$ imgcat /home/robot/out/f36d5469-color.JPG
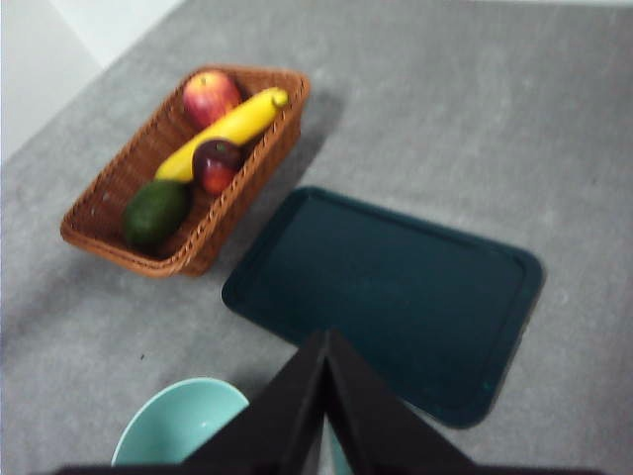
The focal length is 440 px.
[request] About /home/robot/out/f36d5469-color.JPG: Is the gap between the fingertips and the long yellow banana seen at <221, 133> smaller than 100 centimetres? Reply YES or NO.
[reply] YES
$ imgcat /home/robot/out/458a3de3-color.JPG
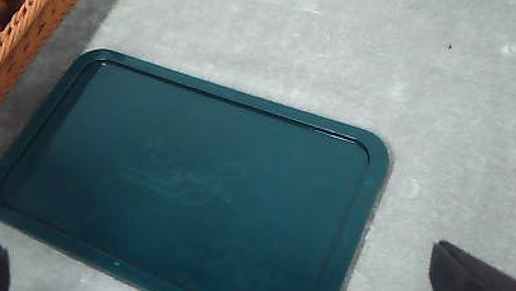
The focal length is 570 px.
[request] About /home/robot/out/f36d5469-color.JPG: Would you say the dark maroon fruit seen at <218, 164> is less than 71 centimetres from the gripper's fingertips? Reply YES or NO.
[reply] YES
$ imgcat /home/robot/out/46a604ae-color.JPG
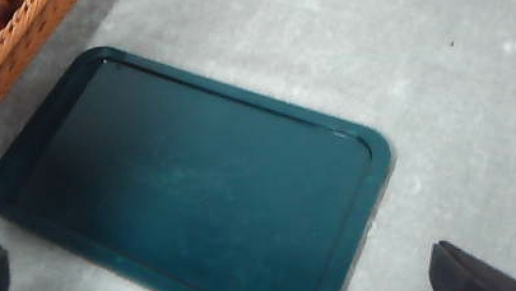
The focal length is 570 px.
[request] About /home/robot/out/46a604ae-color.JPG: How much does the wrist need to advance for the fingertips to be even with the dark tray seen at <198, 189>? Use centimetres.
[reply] 25.6
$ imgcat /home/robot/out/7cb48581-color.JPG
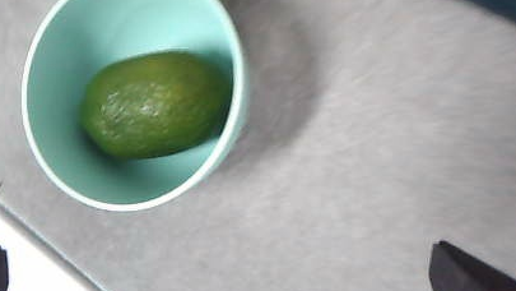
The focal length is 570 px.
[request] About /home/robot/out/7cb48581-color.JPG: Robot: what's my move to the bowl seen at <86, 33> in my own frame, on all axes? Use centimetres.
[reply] left: 7.5, up: 0.3, forward: 21.3
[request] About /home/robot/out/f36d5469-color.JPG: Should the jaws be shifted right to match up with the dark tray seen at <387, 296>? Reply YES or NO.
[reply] YES
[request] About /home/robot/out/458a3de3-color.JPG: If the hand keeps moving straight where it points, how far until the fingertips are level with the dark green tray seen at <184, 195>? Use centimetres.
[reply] 25.4
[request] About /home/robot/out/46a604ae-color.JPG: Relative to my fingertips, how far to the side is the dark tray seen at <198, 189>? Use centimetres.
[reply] left: 1.5
